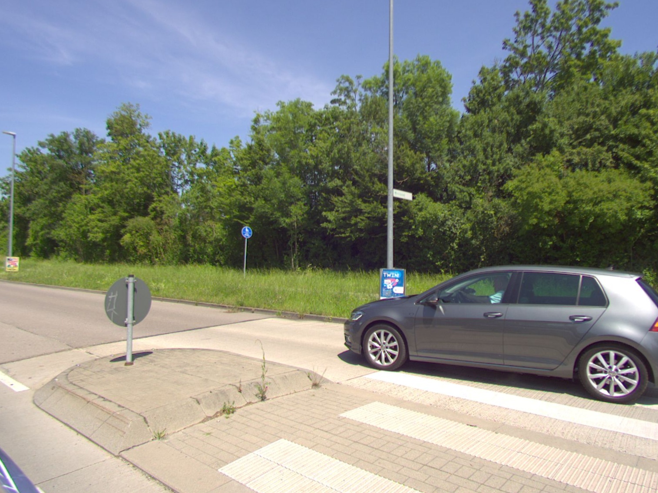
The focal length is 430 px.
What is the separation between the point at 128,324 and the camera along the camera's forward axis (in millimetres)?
10461

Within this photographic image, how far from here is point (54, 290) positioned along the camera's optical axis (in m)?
20.1

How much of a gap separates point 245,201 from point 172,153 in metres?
19.5

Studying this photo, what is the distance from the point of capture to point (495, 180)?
20.4 metres

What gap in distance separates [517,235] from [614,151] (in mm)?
5386

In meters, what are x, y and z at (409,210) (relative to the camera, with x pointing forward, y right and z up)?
(20.29, 3.82, 1.64)

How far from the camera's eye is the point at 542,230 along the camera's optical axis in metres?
17.3

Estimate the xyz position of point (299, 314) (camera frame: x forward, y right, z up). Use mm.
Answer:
(11830, -780, -1810)

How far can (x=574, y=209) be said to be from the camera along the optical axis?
16.5 meters

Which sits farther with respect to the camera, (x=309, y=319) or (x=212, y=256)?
(x=212, y=256)

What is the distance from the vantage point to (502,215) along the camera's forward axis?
18.1m

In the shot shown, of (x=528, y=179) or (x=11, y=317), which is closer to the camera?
(x=11, y=317)

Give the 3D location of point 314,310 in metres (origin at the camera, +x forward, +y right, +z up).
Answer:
(11.80, -0.38, -1.70)

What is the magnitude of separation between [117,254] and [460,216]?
116 ft

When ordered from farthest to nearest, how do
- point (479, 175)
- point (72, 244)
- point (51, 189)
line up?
point (51, 189) > point (72, 244) > point (479, 175)

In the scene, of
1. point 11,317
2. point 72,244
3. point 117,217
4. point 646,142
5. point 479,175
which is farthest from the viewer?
point 72,244

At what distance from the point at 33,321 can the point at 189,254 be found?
80.6 ft

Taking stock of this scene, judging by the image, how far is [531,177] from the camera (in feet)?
54.8

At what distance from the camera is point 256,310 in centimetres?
1312

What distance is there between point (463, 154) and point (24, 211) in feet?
217

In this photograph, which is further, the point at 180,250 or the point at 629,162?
the point at 180,250

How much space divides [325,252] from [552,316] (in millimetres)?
22446

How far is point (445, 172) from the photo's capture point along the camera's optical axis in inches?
800
